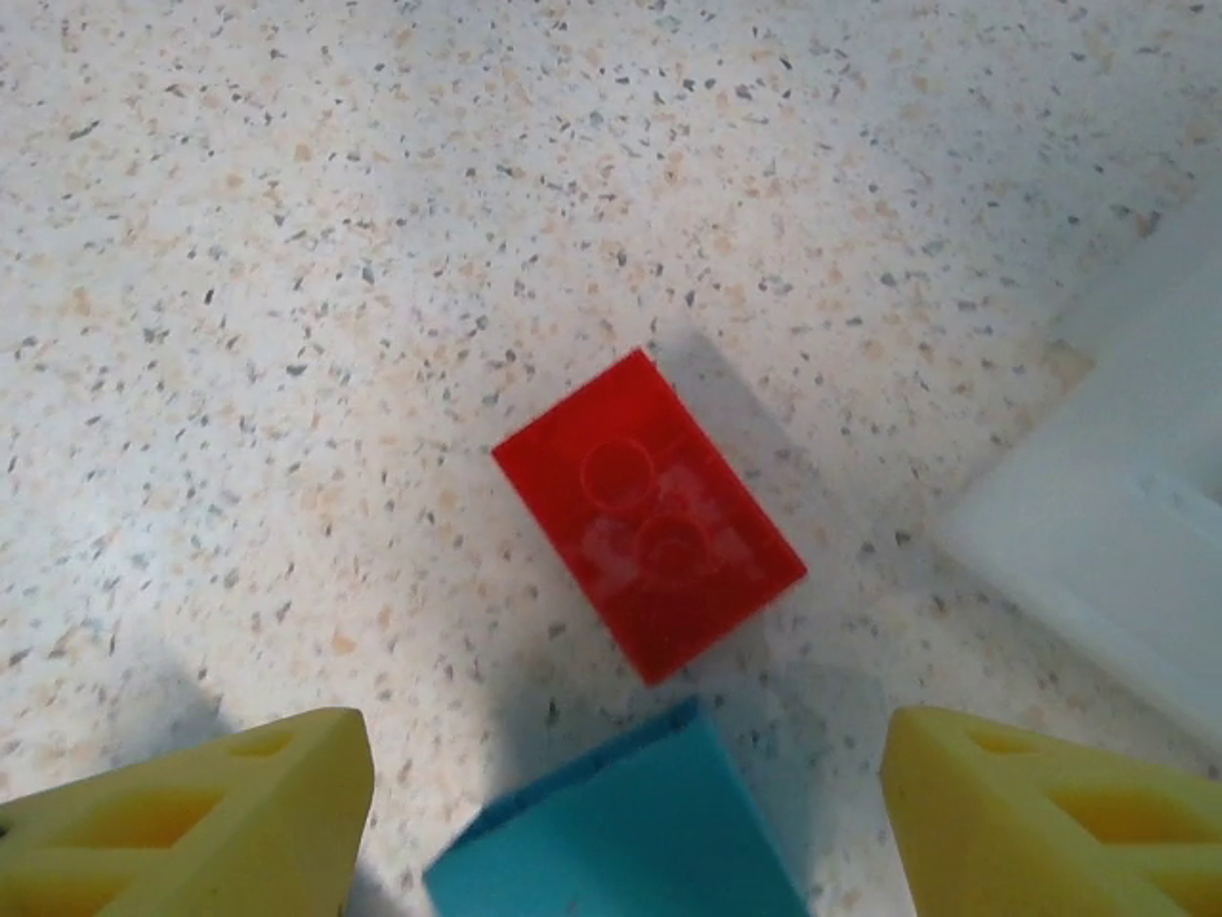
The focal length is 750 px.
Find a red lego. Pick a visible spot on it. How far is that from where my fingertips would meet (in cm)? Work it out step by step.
Where the fingertips would meet: pixel (624, 744), depth ~ 9.3 cm
Red lego: pixel (663, 539), depth ~ 12.3 cm
Ahead = object depth - fingertip depth = 12.3 - 9.3 = 3.0 cm
Right of the fingertips ~ 0.7 cm
Down from the fingertips ~ -2.3 cm
Straight-line distance = sqrt(ahead**2 + right**2 + down**2) = sqrt(3.0**2 + 0.7**2 + (-2.3)**2) = 3.8 cm
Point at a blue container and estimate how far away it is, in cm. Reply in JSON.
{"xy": [642, 830], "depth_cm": 10.6}
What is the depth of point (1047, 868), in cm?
6.0
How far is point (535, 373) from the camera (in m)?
0.155
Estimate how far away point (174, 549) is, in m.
0.155
